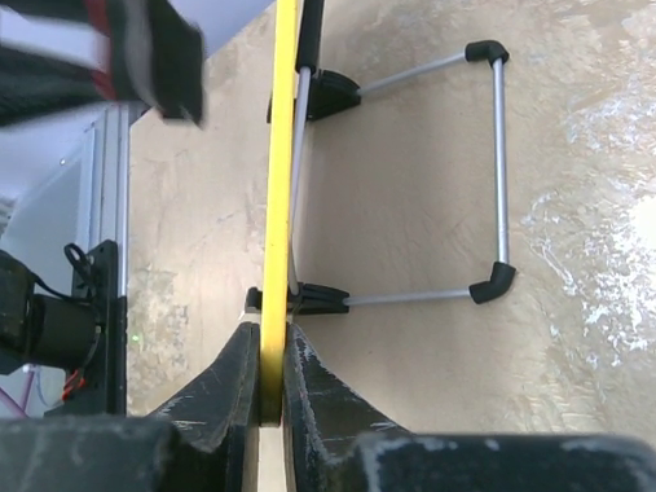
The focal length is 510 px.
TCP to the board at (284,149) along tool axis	3 centimetres
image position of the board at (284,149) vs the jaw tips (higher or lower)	higher
